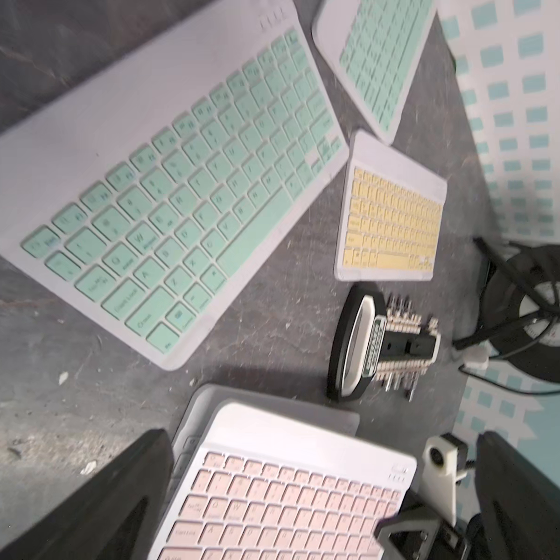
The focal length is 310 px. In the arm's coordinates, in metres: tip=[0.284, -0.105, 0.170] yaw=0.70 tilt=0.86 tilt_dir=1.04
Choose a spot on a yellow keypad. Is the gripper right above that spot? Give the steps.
Yellow keypad: pixel (392, 218)
Where the gripper would land: (139, 321)
Gap right in the picture ≈ 0.296 m
Gap up in the picture ≈ 0.046 m
Picture right, in the arm's axes = (cos(yaw), sin(yaw)) = (cos(0.70), sin(0.70)) = (0.765, 0.644)
Picture up, in the arm's axes = (-sin(yaw), cos(yaw)) = (-0.644, 0.765)
Move = gap right × picture right + gap up × picture up = 0.296 × (0.765, 0.644) + 0.046 × (-0.644, 0.765) = (0.197, 0.226) m
New position = tip + move = (0.284, -0.105) + (0.197, 0.226) = (0.481, 0.121) m
Distance to move = √(0.197² + 0.226²) = 0.300 m
Lined up (within 0.02 m)? 0.300 ≥ 0.02, so no
